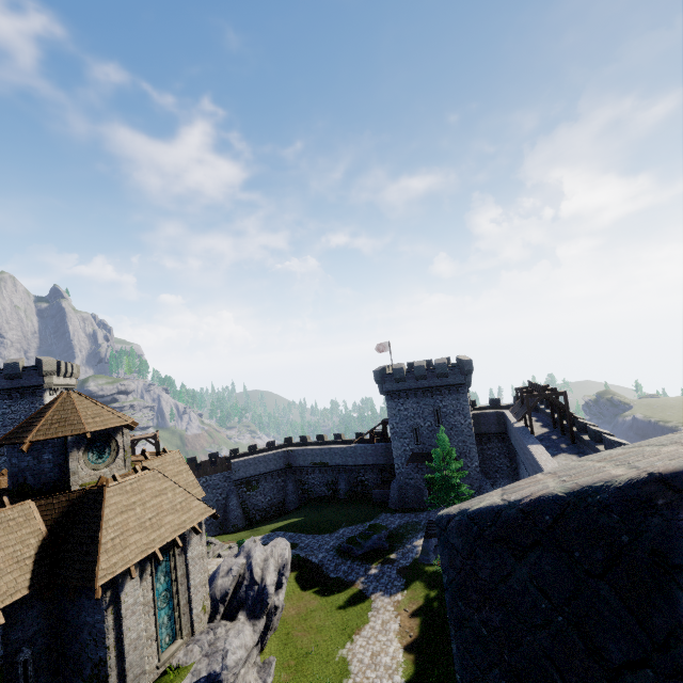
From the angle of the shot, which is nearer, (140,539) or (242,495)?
(140,539)

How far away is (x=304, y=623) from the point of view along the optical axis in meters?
23.7

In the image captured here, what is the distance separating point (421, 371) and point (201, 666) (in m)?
31.7

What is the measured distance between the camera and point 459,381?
39969mm

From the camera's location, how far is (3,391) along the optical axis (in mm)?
36094

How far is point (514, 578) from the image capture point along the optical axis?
4.60ft

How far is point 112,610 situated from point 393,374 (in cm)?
3322

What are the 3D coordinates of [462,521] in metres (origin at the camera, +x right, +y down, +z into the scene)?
(0.59, 0.87, 1.65)

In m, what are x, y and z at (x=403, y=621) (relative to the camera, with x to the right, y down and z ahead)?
(4.28, 19.23, 23.44)

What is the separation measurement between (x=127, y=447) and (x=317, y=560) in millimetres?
20316

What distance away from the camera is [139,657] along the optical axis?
50.5 ft

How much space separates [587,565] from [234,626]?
24.7 meters

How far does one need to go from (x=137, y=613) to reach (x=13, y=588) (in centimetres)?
497

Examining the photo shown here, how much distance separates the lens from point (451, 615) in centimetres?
177

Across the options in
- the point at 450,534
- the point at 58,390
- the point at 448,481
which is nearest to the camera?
the point at 450,534

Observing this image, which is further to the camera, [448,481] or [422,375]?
[422,375]

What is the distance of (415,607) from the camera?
80.7 feet

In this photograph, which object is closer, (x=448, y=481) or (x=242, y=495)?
(x=448, y=481)

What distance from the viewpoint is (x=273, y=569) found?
21828 millimetres

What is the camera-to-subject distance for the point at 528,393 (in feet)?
102

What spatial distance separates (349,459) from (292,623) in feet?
81.4

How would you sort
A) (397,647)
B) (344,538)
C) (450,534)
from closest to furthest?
(450,534)
(397,647)
(344,538)

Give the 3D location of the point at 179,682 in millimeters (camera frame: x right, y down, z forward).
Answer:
(-7575, 15975, 16000)
